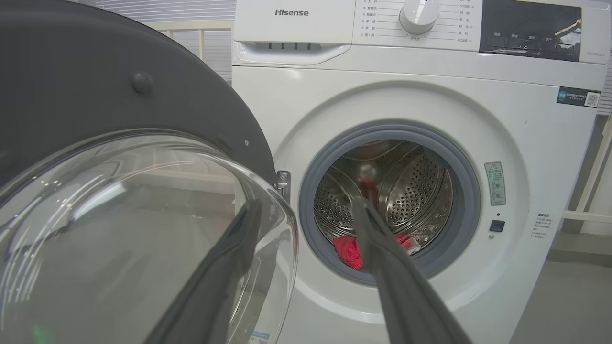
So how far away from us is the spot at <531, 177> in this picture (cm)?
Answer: 35.5 centimeters
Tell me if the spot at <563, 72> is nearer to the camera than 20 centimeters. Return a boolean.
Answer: false
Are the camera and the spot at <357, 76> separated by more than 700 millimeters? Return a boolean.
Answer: false
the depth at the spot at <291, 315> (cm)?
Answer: 48.4 centimeters
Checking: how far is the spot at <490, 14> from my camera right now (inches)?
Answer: 12.6 inches
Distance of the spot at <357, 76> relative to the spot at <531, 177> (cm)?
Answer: 31.7 centimeters
